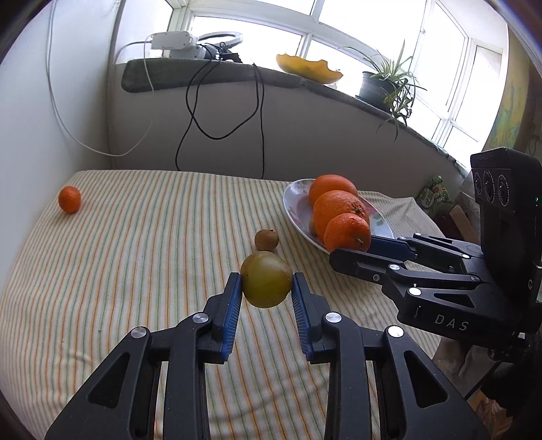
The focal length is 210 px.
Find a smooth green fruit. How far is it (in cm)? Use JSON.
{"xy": [266, 275], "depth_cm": 10.8}
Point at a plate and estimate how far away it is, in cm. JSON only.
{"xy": [298, 208], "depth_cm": 28.6}
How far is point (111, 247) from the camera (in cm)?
18.2
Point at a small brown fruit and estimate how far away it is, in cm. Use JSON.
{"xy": [266, 240], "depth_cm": 22.6}
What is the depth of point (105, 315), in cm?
13.0
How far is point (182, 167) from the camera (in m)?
0.489
